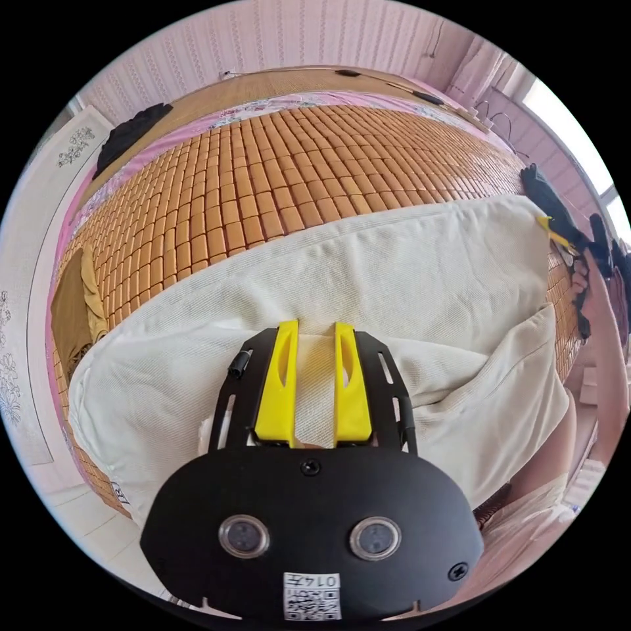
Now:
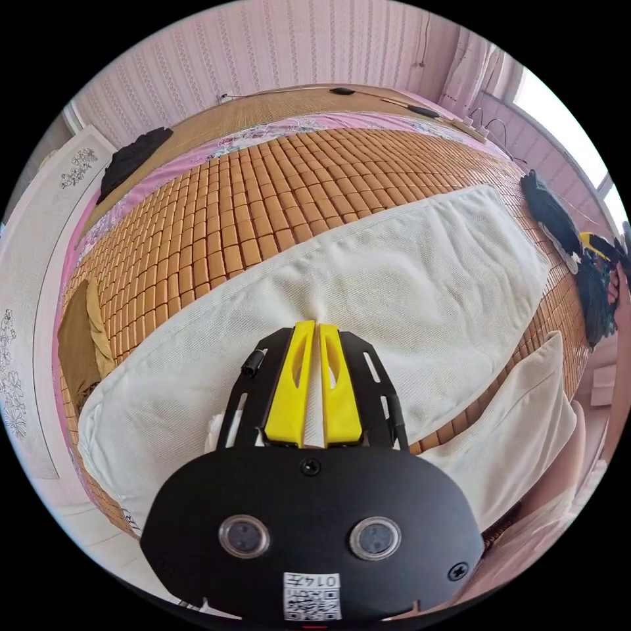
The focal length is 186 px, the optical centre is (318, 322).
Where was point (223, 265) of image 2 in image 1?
[220, 218]
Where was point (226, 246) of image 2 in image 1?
[224, 201]
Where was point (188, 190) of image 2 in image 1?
[188, 156]
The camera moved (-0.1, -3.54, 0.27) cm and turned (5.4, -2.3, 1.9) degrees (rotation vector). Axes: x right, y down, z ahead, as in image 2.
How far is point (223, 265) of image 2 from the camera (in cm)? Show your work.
In image 1: (220, 218)
Lens distortion: too large to triangulate
Depth by eye ≈ 20.1 cm
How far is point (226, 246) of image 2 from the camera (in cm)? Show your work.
In image 1: (224, 201)
Lens distortion: too large to triangulate
Depth by eye ≈ 20.8 cm
